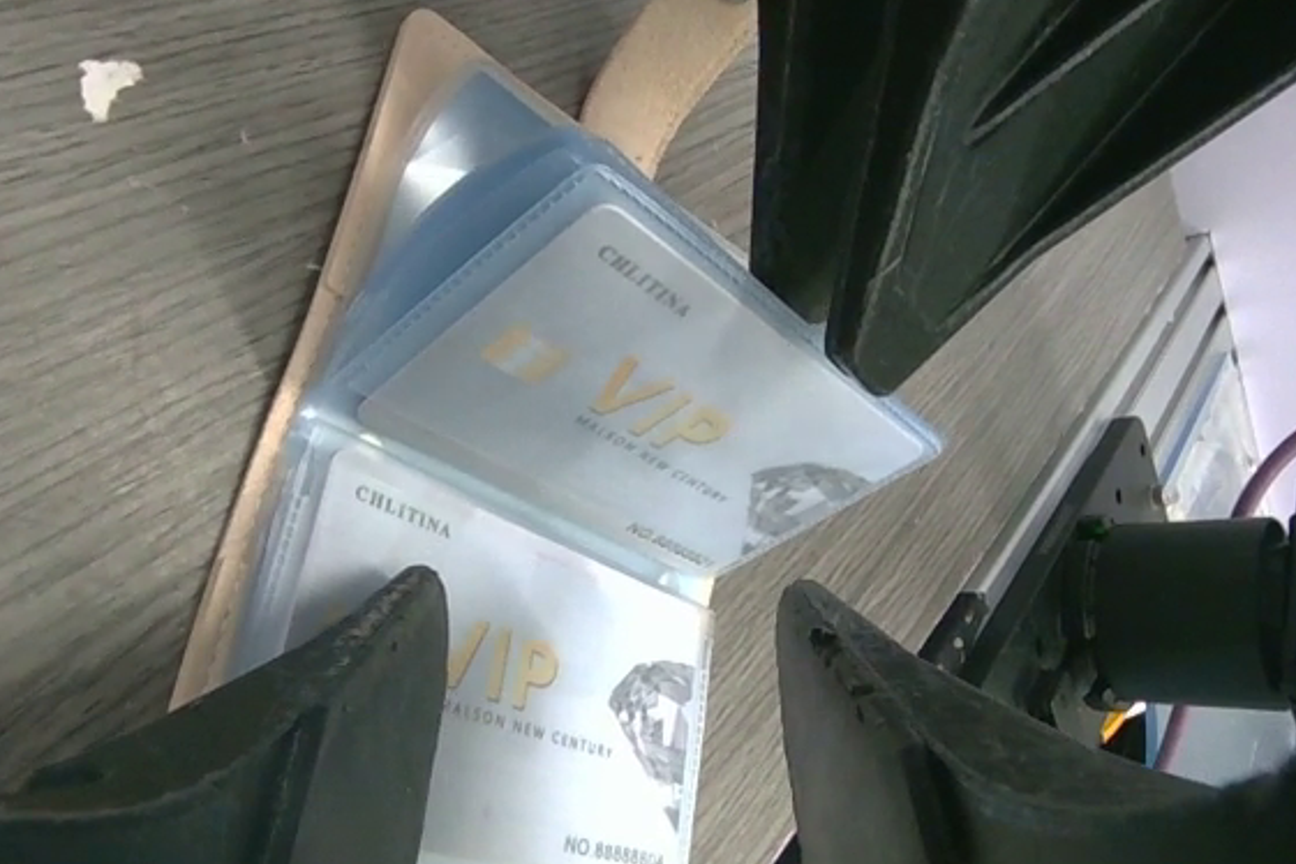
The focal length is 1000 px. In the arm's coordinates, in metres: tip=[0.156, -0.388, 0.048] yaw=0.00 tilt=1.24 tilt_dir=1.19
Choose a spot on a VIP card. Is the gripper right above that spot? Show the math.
VIP card: at (564, 763)
Spot straight below the gripper: (516, 606)
Gap right in the image ≈ 0.011 m
Gap up in the image ≈ -0.026 m
Image right, in the arm's axes = (cos(yaw), sin(yaw)) = (cos(0.00), sin(0.00)) = (1.000, 0.000)
Image up, in the arm's axes = (-sin(yaw), cos(yaw)) = (0.000, 1.000)
Move = gap right * image right + gap up * image up = 0.011 * (1.000, 0.000) + (-0.026) * (0.000, 1.000) = (0.011, -0.026) m
Target = tip + move = (0.156, -0.388) + (0.011, -0.026) = (0.167, -0.414) m
Length of the move = sqrt(0.011^2 + (-0.026)^2) = 0.028 m
Lined up (within 0.02 m)? 0.028 >= 0.02, so no
